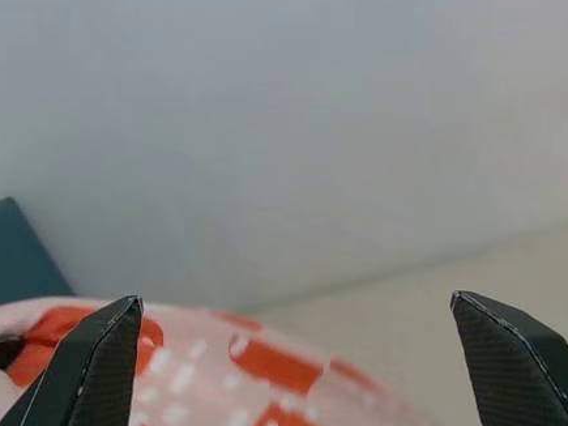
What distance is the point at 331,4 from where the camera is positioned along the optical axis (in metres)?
0.861

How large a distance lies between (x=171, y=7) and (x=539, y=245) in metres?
0.747

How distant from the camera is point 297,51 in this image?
34.80 inches

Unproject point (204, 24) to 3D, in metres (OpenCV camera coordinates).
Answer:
(-0.131, -0.309, 0.871)

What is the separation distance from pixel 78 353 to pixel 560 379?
75 mm

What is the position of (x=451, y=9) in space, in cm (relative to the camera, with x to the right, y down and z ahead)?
(26.1, -31.8, 85.8)

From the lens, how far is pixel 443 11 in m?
0.859

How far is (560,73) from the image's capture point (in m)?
0.875

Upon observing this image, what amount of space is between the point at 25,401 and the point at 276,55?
86.3 centimetres

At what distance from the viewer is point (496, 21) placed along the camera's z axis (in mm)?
860

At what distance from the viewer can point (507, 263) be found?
94.4cm

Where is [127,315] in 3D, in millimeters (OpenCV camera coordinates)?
(-31, 20, 101)

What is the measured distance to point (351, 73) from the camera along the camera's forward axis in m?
0.889

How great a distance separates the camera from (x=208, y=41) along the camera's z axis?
88.0 centimetres

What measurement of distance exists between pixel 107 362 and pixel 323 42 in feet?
2.795

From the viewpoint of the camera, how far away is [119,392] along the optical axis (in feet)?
0.299
